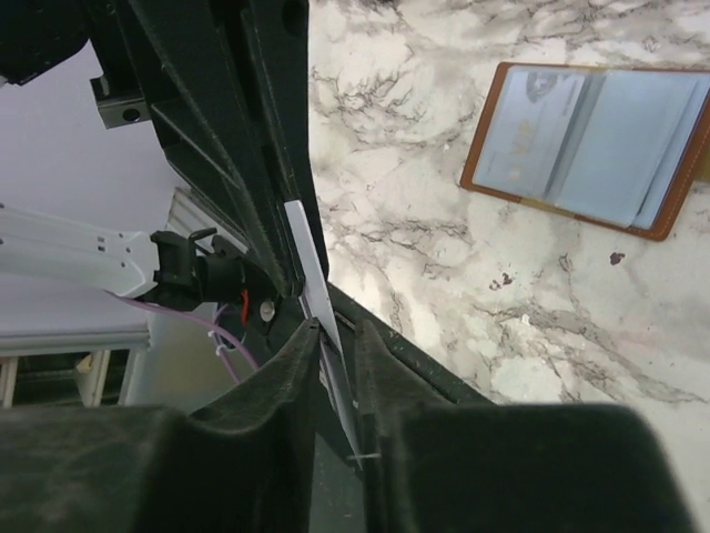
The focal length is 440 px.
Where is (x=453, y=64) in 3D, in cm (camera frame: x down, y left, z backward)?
(-18.5, -8.6, -39.1)

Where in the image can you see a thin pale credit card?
(315, 294)

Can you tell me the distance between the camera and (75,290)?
0.758 metres

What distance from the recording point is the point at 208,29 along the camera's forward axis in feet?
0.362

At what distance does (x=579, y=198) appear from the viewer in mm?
300

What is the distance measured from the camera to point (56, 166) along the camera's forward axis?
663mm

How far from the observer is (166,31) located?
106mm

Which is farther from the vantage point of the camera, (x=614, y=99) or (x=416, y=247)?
(x=416, y=247)

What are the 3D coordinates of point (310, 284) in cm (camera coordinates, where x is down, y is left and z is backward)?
(0.5, 1.6, -14.2)

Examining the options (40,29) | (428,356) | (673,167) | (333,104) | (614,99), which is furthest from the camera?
(333,104)

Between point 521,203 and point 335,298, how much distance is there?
0.750 feet

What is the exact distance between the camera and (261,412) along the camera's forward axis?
2.85 inches

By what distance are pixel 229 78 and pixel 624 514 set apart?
0.406 feet

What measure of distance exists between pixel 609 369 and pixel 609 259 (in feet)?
0.244

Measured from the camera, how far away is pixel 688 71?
0.879 ft

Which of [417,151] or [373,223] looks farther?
[373,223]

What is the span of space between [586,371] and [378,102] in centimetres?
32.0

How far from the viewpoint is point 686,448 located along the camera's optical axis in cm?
26.0
